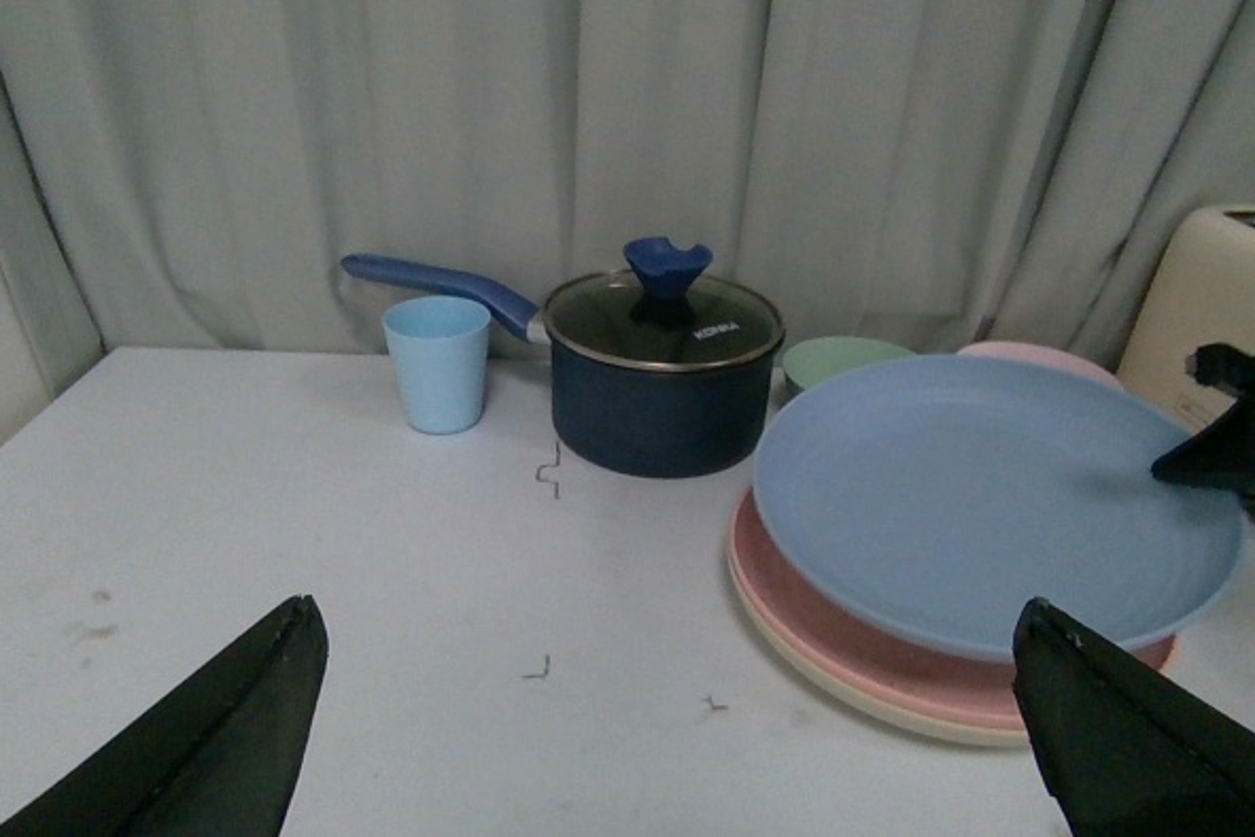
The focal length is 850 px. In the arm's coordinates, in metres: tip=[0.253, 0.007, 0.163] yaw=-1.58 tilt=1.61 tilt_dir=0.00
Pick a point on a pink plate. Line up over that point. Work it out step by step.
Pink plate: pixel (926, 691)
Going straight down, the gripper lands: below the image
Gap right in the image ~ 0.163 m
Gap up in the image ~ 0.212 m
Image right, in the arm's axes = (cos(yaw), sin(yaw)) = (cos(-1.58), sin(-1.58)) = (-0.009, -1.000)
Image up, in the arm's axes = (-sin(yaw), cos(yaw)) = (1.000, -0.009)
Move = gap right * image right + gap up * image up = 0.163 * (-0.009, -1.000) + 0.212 * (1.000, -0.009) = (0.211, -0.165) m
New position = tip + move = (0.253, 0.007) + (0.211, -0.165) = (0.464, -0.158) m
Length of the move = sqrt(0.211**2 + (-0.165)**2) = 0.268 m
Lined up already (within 0.02 m)? 0.268 >= 0.02, so no
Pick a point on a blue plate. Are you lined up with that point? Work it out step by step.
Blue plate: pixel (941, 489)
Going straight down, the gripper lands: below the image
Gap right in the image ~ 0.199 m
Gap up in the image ~ 0.318 m
Image right, in the arm's axes = (cos(yaw), sin(yaw)) = (cos(-1.58), sin(-1.58)) = (-0.009, -1.000)
Image up, in the arm's axes = (-sin(yaw), cos(yaw)) = (1.000, -0.009)
Move = gap right * image right + gap up * image up = 0.199 * (-0.009, -1.000) + 0.318 * (1.000, -0.009) = (0.316, -0.202) m
New position = tip + move = (0.253, 0.007) + (0.316, -0.202) = (0.569, -0.195) m
Length of the move = sqrt(0.316**2 + (-0.202)**2) = 0.375 m
Lined up (within 0.02 m)? 0.375 >= 0.02, so no
